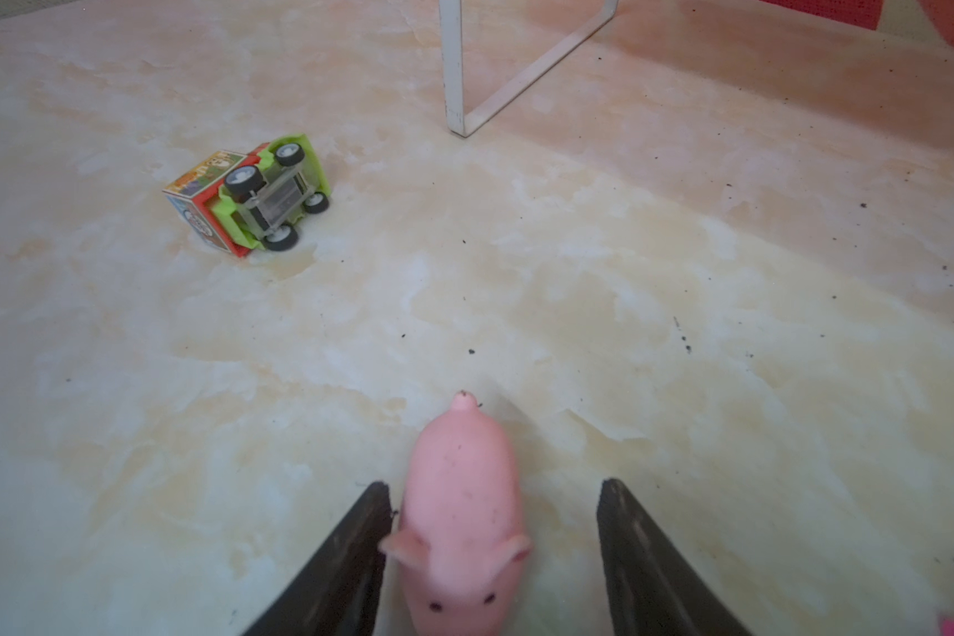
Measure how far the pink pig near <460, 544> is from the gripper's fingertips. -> 1.7 cm.
